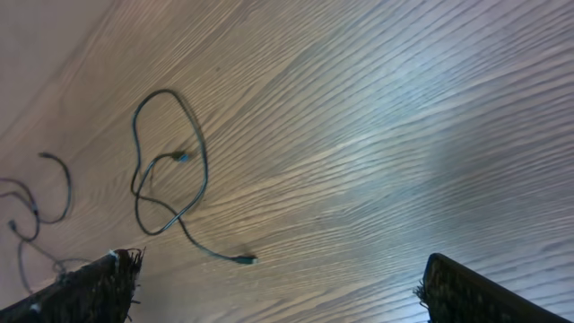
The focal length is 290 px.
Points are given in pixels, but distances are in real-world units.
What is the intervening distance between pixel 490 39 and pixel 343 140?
6.62 inches

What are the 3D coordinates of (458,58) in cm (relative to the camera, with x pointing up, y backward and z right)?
(9.9, -28.0, 16.9)

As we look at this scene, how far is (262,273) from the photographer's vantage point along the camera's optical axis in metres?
0.418

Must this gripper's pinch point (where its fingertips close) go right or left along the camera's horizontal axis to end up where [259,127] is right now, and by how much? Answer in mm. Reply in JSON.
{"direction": "left", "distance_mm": 33}

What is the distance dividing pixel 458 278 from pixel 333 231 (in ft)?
0.955

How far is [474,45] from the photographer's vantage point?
27.3cm

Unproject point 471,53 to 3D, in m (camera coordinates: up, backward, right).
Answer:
(0.102, -0.275, 0.178)

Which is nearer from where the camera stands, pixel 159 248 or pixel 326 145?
pixel 326 145

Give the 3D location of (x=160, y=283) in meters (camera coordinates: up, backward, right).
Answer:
(-0.224, -0.524, -0.225)

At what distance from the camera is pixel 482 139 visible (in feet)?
0.919

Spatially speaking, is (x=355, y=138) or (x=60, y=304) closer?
(x=60, y=304)

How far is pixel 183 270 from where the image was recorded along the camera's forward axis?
0.492m

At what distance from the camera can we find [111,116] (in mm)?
526

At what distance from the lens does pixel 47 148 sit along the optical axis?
2.095ft

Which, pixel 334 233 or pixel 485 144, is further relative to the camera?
pixel 334 233

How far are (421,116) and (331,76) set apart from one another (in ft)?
0.356

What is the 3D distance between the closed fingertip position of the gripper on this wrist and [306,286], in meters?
0.324

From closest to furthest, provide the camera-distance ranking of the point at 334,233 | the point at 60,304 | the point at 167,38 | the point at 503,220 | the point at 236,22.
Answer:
the point at 60,304 < the point at 503,220 < the point at 334,233 < the point at 236,22 < the point at 167,38

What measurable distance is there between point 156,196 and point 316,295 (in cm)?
30.8

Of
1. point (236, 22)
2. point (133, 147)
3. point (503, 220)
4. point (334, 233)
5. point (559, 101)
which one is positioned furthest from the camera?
point (133, 147)

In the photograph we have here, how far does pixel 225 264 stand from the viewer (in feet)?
1.467

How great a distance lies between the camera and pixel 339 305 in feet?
1.215

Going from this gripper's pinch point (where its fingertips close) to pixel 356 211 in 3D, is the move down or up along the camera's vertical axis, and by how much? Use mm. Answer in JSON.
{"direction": "down", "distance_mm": 26}

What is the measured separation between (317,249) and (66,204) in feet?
1.906

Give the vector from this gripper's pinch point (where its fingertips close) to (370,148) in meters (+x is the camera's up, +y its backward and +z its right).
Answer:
(0.048, -0.233, 0.098)

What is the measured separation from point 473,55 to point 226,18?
0.298 meters

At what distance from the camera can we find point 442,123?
0.293 metres
